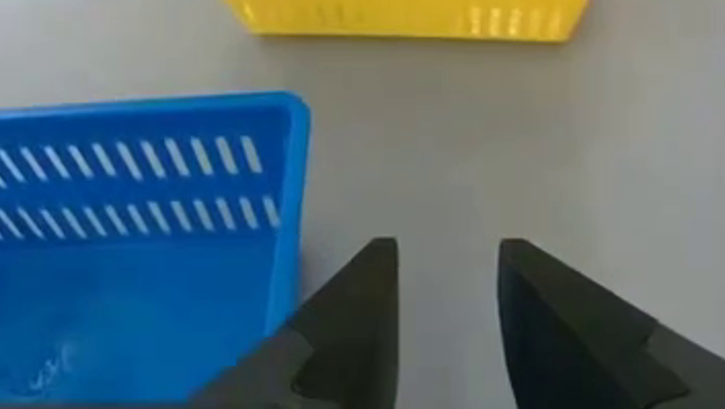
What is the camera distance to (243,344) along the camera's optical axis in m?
0.196

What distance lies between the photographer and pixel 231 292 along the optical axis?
0.671 ft

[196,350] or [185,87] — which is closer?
[196,350]

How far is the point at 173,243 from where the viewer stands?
215 mm

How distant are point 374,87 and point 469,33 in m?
0.040

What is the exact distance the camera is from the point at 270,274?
8.11 inches

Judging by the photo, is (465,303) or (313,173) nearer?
(465,303)

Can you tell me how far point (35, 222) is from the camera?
212mm

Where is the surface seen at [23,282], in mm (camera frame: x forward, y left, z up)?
(215, 106, -24)

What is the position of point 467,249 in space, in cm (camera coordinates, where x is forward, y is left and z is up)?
(20.2, -3.2, -1.3)

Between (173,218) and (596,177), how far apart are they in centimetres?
13.3

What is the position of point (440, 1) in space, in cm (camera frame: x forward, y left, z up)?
(22.3, -2.7, 7.0)

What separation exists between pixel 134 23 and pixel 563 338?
0.804ft

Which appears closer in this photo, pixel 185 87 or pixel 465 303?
pixel 465 303

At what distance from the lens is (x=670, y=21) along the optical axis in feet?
0.779

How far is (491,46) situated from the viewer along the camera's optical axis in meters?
0.242

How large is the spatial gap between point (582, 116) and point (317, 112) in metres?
0.092

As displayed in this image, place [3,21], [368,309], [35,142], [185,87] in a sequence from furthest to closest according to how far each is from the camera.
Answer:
[3,21] > [185,87] > [35,142] > [368,309]

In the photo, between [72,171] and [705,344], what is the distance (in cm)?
18.2

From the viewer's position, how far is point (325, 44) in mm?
253

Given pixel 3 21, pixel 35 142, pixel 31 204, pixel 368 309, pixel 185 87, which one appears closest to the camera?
pixel 368 309

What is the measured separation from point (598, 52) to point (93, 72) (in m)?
0.193

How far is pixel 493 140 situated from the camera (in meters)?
0.220
